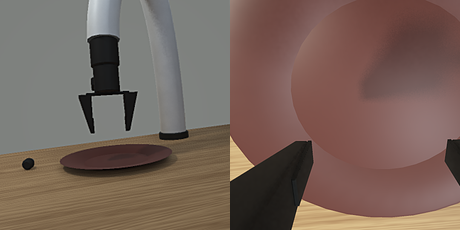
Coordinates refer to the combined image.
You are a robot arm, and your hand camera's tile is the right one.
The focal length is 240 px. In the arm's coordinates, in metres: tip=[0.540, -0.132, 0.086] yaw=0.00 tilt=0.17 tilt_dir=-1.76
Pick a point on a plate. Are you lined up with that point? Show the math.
Plate: pixel (367, 92)
Where the gripper would land: (375, 97)
Error right in the image ≈ -0.006 m
Error up in the image ≈ 0.005 m
Image right, in the arm's axes = (cos(yaw), sin(yaw)) = (cos(0.00), sin(0.00)) = (1.000, 0.000)
Image up, in the arm's axes = (-sin(yaw), cos(yaw)) = (0.000, 1.000)
Move = error right × image right + error up × image up = -0.006 × (1.000, 0.000) + 0.005 × (0.000, 1.000) = (-0.006, 0.005) m
Goal = tip + move = (0.540, -0.132) + (-0.006, 0.005) = (0.534, -0.127) m
Length of the move = √((-0.006)² + 0.005²) = 0.008 m
Lined up (within 0.02 m)? 0.008 < 0.02, so yes
